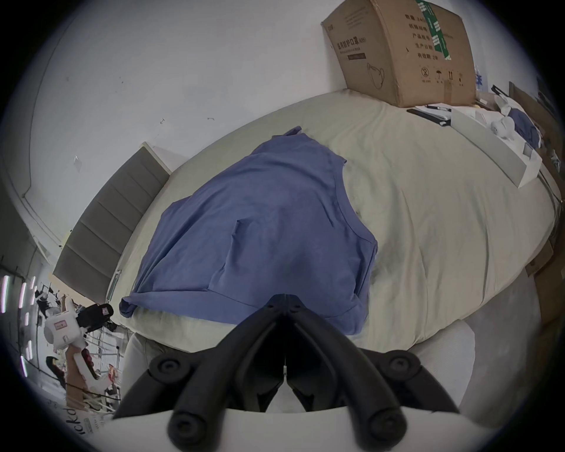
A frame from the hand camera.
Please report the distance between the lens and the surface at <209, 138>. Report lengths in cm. ~104.3 cm
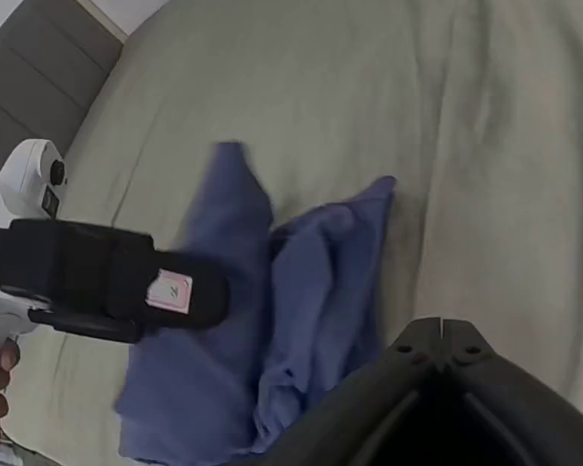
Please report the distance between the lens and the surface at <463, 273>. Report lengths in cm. ~22.6 cm
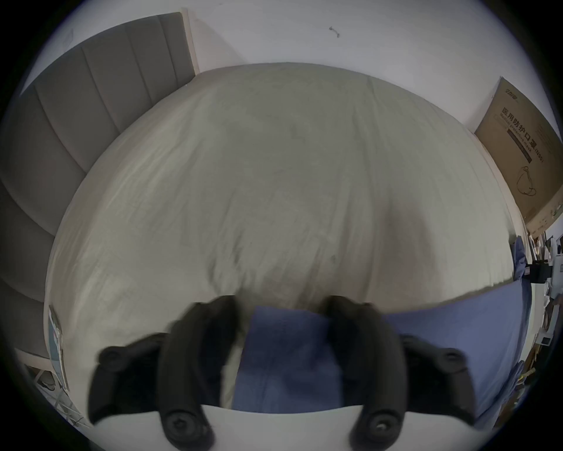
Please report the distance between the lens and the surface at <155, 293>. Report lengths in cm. ~10.0 cm
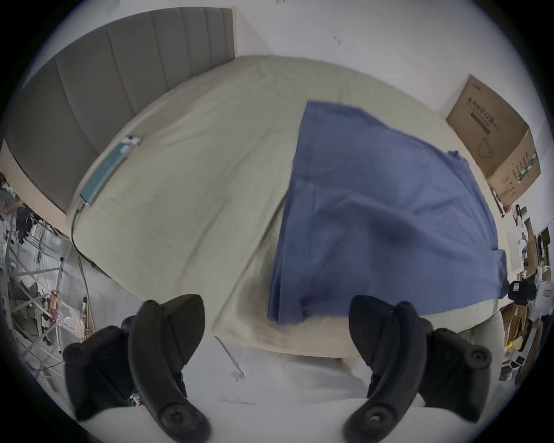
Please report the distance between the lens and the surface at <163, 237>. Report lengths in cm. ~14.7 cm
